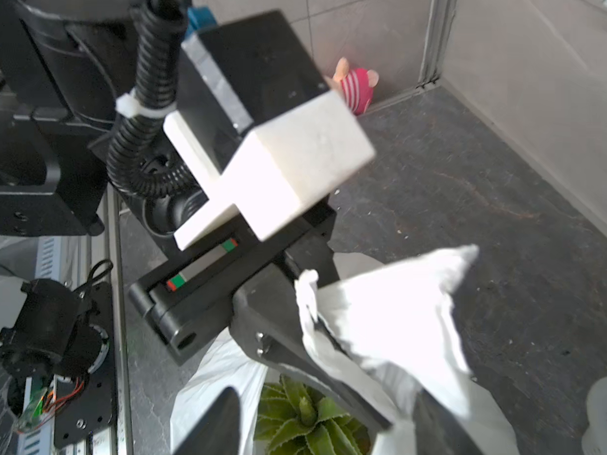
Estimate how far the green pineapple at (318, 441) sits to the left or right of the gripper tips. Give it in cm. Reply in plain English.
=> Roughly 1.2 cm to the left for the green pineapple at (318, 441).
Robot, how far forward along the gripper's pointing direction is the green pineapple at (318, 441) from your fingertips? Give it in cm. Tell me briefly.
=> 8.6 cm in the pointing direction.
